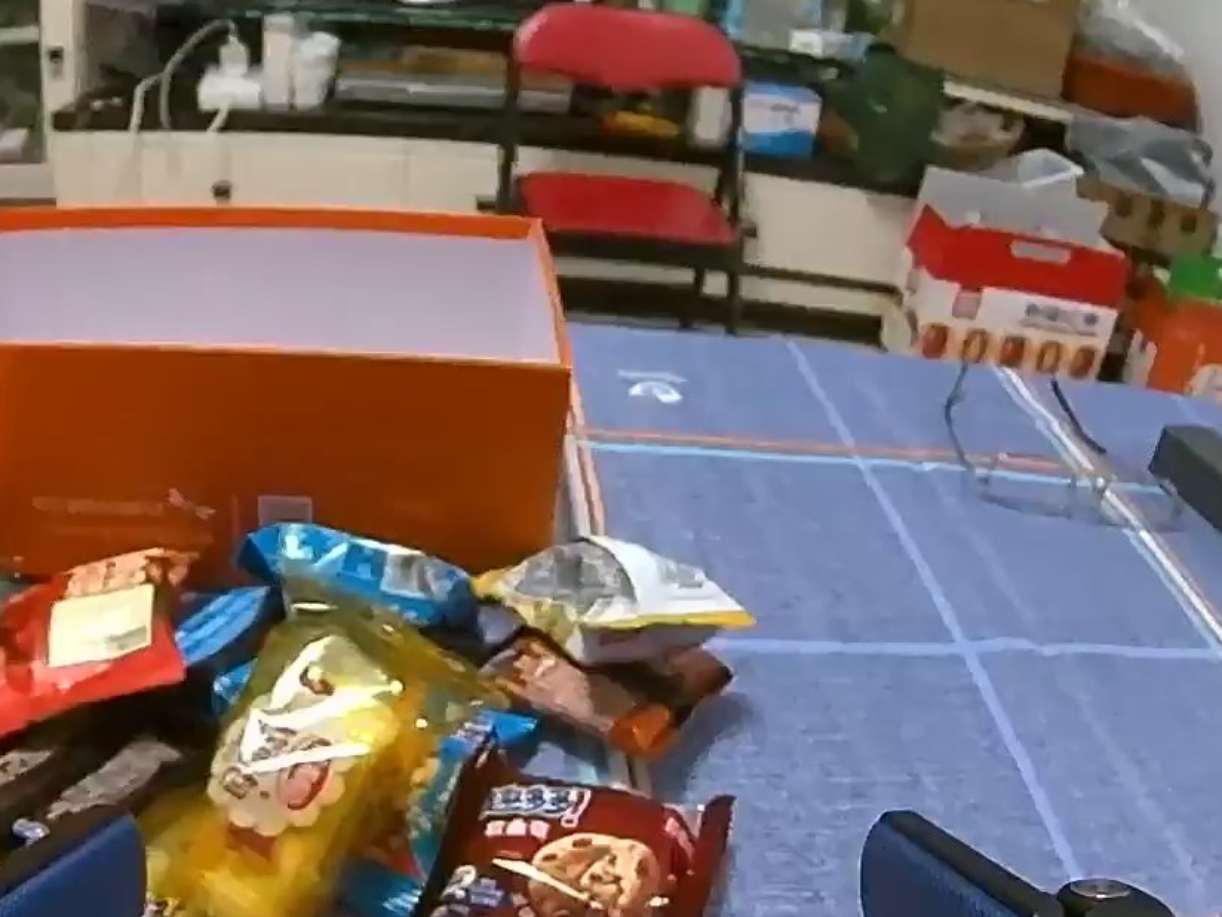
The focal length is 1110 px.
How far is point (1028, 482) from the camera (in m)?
0.572
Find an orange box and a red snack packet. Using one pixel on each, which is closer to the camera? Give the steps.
Orange box: at (122, 380), depth ≈ 37.4 cm
Red snack packet: at (592, 876), depth ≈ 29.8 cm
Depths: 29.8 < 37.4
Closer: red snack packet
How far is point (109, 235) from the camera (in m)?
0.508
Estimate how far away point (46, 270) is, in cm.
51.2
